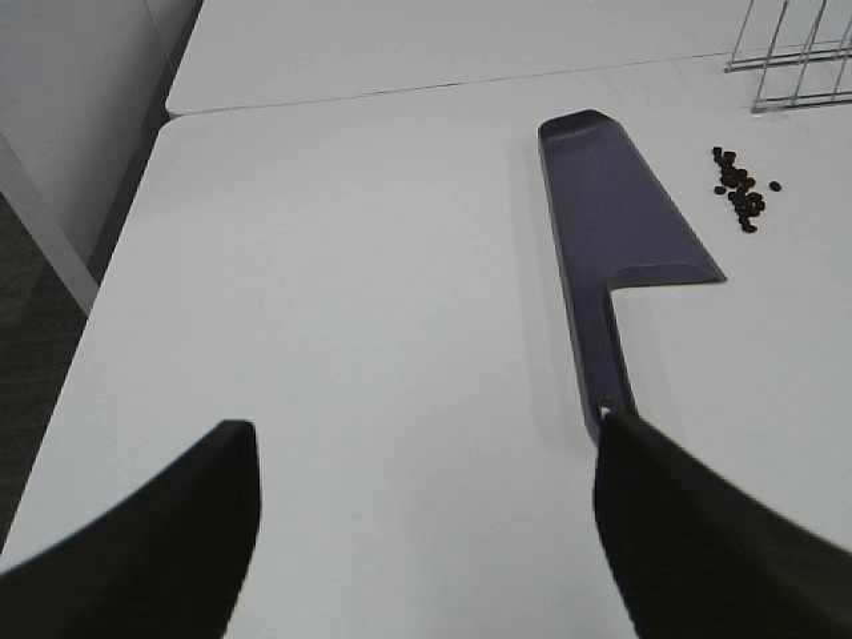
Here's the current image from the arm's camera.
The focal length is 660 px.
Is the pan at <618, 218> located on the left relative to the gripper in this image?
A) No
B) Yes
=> A)
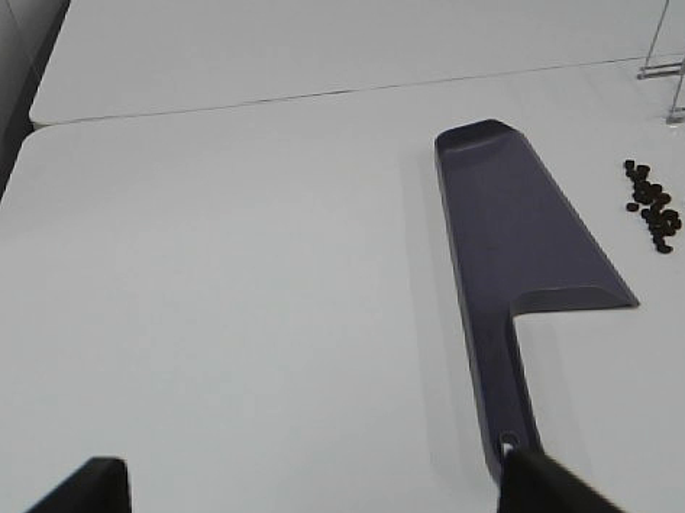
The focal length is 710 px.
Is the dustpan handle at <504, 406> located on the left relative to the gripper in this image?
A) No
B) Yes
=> A)
